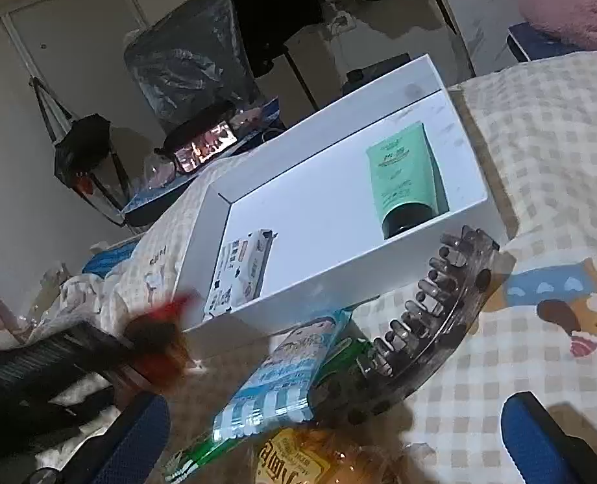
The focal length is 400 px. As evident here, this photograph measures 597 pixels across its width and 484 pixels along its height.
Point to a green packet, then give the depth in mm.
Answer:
(201, 451), 167 mm

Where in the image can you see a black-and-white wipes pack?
[243,273]

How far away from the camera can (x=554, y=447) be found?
6.8 centimetres

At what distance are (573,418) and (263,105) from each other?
108.5 cm

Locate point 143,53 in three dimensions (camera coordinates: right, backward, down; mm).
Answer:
(-563, -1252, -683)

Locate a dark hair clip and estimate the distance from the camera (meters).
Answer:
(428, 321), 0.171 meters

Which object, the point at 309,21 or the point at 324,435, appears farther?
the point at 309,21

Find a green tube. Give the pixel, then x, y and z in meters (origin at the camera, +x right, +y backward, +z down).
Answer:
(403, 175), at (0.067, -0.251, -0.044)

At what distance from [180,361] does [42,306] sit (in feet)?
4.82

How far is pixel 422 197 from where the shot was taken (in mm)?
220

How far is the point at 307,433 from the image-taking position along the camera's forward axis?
174mm

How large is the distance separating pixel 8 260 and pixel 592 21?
1.83 metres

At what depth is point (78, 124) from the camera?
1.50 meters

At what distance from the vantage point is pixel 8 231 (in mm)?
1294

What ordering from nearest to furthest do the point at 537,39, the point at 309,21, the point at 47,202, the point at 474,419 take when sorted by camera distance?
the point at 474,419 → the point at 537,39 → the point at 47,202 → the point at 309,21

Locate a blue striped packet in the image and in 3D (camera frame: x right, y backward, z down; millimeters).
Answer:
(289, 376), at (-4, -153, 53)

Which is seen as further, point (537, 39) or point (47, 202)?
point (47, 202)

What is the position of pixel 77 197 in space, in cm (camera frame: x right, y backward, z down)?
(-97.4, -156.8, -21.4)

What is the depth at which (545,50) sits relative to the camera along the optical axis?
1.839 ft

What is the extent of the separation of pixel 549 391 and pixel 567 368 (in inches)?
0.49

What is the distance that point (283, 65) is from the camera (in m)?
1.70

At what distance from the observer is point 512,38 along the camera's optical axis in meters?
0.71
